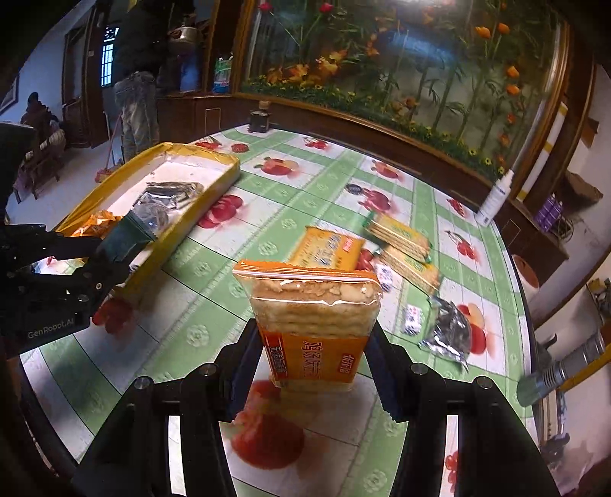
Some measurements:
Q1. Which is the more distant of the surface at (381, 241) and the surface at (227, 137)?
(A) the surface at (381, 241)
(B) the surface at (227, 137)
A1. (B)

Q2. Would you say the surface at (478, 335) or the surface at (285, 373) is farther from the camera?
(A) the surface at (478, 335)
(B) the surface at (285, 373)
A2. (A)

Q3. What distance is the surface at (163, 305) from the camera at?
(A) 9.3 cm
(B) 20.3 cm
A3. (B)

Q4. From where this photo was taken, how far away is the surface at (403, 143)?
(A) 31.5 cm
(B) 58.4 cm
(C) 108.3 cm
A4. (C)

Q5. camera to the surface at (322, 99) distance pls
(A) 68.8 cm
(B) 110.9 cm
A5. (B)

